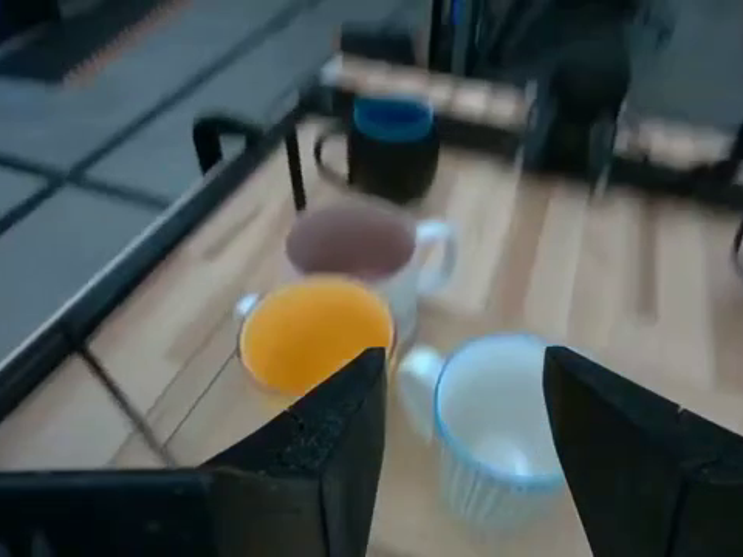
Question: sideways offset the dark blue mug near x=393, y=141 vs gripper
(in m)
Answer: 0.039 m to the left, roughly.

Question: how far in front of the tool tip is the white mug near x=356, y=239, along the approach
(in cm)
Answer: Something like 28.0 cm.

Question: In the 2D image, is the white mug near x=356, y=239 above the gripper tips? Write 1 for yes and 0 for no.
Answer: 1.

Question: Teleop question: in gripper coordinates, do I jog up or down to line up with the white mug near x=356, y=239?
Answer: Shift down.

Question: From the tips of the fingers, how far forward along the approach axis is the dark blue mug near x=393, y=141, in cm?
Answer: Still 42.5 cm.

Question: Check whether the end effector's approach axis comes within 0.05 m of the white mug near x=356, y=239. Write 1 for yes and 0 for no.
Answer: 0

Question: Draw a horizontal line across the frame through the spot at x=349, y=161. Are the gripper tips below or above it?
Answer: In the frame, the gripper tips are below the spot at x=349, y=161.

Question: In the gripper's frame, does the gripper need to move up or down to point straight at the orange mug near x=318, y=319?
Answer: Shift down.

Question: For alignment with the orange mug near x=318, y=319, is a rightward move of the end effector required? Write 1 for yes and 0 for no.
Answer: 0

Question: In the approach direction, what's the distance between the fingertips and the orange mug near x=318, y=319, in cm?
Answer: The orange mug near x=318, y=319: 17.7 cm.

